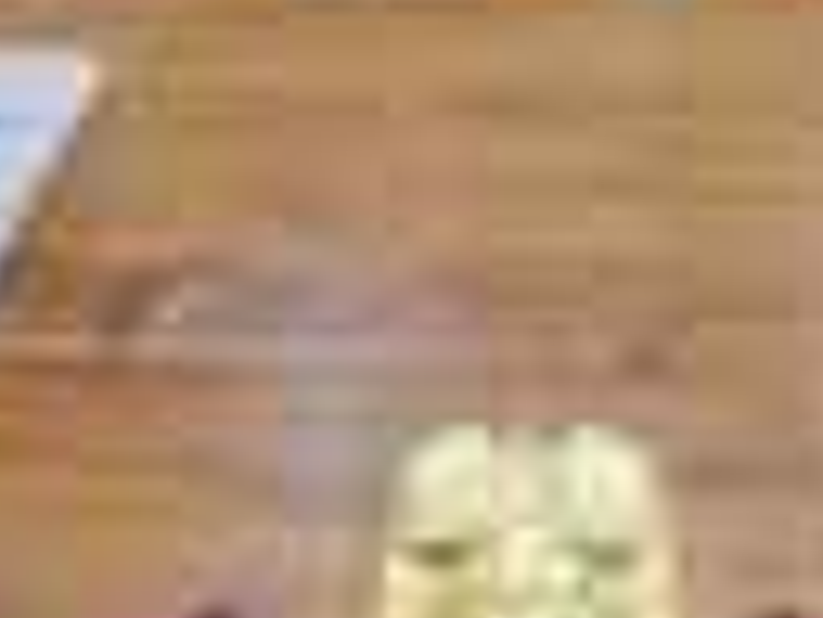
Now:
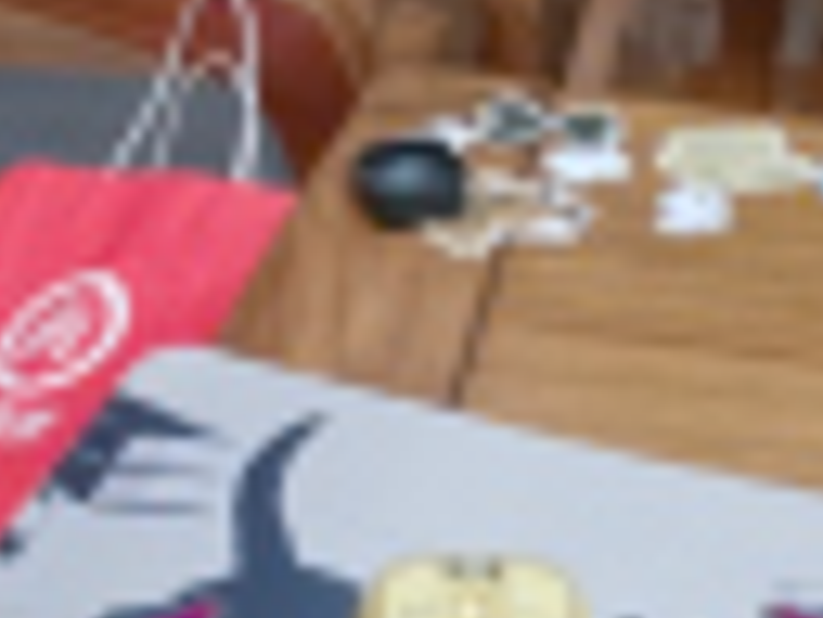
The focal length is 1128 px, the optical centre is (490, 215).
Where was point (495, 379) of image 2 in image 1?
out of view
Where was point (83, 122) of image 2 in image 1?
out of view
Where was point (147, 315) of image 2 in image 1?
out of view
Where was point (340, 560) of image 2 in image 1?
out of view
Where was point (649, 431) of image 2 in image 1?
out of view
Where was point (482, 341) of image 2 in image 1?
out of view
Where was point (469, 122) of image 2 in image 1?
out of view
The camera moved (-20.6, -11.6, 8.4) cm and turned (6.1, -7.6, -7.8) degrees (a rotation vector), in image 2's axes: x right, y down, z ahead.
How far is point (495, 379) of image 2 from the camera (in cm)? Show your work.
Match in image 1: out of view, so can't triangulate
Estimated depth: about 35.4 cm
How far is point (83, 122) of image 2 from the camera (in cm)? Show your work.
Match in image 1: out of view, so can't triangulate
Estimated depth: about 175.5 cm
